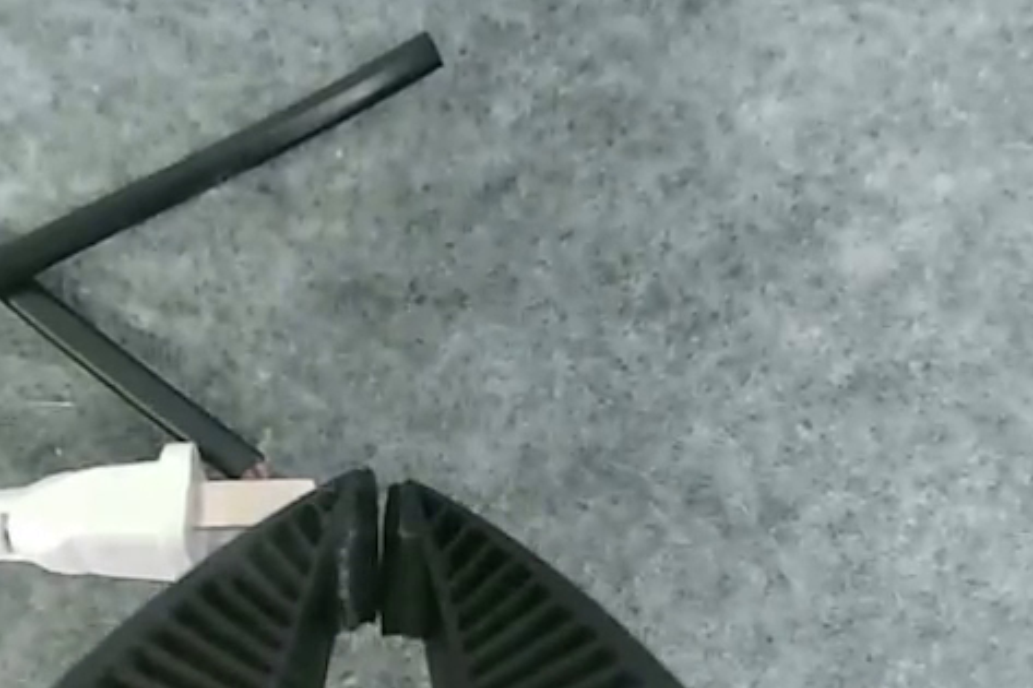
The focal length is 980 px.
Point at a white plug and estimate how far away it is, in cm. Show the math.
Location: (86, 523)
Opposite edges: (90, 469), (113, 578)
Apparent span = √((113 - 90)² + (578 - 469)²) = 111 px
Real span ≈ 1.4 cm
Distance = focal length × real span / apparent span = 980 × 1.4 / 111 = 12.4 cm
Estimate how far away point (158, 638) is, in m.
0.09
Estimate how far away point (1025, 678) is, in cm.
14.9
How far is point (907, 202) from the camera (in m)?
0.15
